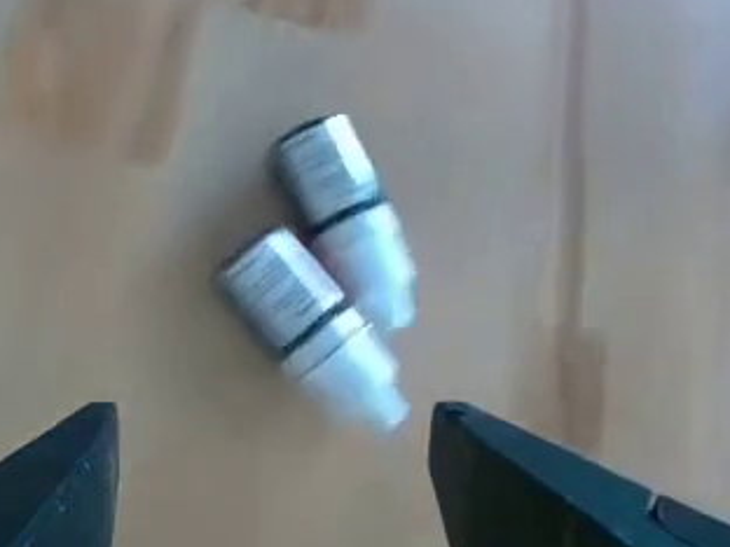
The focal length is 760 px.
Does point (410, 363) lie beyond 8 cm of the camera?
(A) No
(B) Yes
B

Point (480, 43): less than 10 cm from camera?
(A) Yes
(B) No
B

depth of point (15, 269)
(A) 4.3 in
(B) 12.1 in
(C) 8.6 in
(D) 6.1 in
D

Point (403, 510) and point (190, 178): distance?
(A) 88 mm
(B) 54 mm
A

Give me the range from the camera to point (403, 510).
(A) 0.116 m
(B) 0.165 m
B

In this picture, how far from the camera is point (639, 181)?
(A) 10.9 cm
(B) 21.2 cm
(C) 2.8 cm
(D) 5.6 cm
B

